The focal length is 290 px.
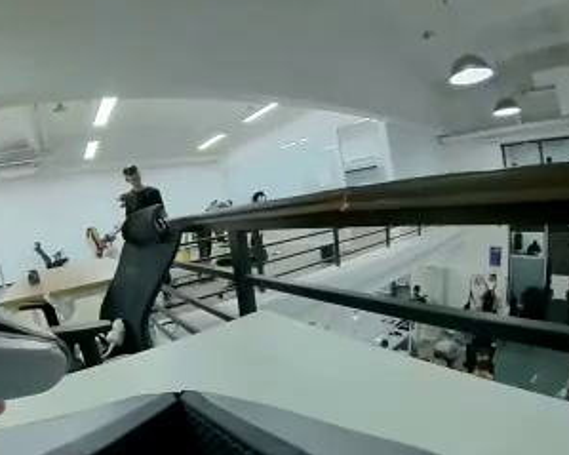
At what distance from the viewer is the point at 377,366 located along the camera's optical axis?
0.401 meters

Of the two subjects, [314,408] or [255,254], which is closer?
[314,408]

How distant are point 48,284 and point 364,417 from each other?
64.95 inches

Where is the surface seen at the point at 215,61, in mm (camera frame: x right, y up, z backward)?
(-581, 1649, -2615)

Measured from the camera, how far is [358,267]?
13.277 feet

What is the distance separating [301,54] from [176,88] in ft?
5.601

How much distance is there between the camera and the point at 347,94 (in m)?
3.999

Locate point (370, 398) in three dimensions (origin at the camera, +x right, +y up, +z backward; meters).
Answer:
(0.116, -0.204, -0.333)

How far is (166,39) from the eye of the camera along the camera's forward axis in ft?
7.363

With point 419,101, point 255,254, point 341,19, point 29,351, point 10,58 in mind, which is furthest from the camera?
point 419,101

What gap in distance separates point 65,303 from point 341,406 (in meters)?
1.342

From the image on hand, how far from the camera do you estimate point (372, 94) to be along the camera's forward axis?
438.3cm

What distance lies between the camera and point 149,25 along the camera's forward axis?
2115mm

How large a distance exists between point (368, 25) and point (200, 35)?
2594 millimetres

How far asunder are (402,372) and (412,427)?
0.107 metres

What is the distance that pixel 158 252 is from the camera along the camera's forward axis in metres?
1.131

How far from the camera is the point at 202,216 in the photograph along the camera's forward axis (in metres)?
1.056

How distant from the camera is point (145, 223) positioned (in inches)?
45.91

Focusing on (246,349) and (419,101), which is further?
(419,101)

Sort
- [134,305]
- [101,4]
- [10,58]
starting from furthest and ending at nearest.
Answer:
[101,4] → [10,58] → [134,305]

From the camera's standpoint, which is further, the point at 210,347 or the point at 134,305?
the point at 134,305

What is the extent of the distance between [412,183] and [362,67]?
4332 millimetres

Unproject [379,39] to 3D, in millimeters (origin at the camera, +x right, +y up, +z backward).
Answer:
(1554, 2754, -4093)
